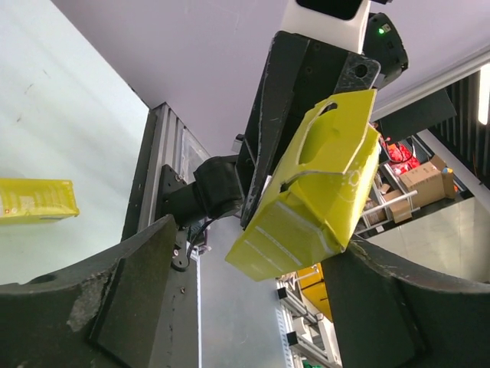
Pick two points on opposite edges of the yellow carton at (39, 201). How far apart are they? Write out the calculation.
True size ≈ 4.0 cm
Edge pixels: (39, 179), (39, 222)
Apparent size = 222 - 179 = 43 px
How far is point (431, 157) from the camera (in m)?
4.00
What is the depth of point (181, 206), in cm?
47.3
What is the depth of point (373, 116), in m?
0.78
